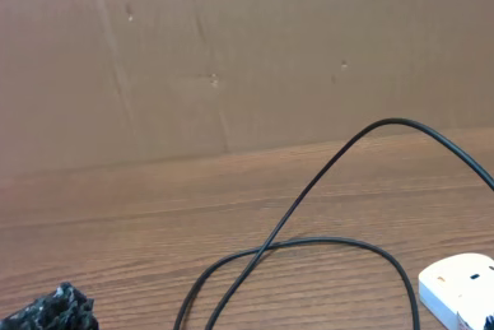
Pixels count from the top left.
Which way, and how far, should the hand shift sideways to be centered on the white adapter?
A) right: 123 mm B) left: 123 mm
A)
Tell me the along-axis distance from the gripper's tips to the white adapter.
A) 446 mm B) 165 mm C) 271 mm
B)
